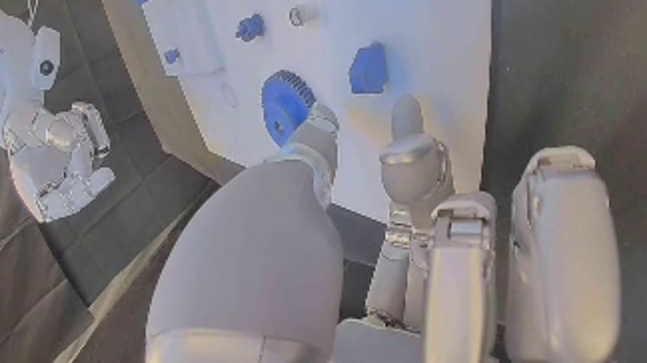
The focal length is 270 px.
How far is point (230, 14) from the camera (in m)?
0.197
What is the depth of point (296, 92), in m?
0.185
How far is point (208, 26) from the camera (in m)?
0.216
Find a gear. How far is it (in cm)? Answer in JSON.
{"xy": [286, 108], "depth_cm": 19.0}
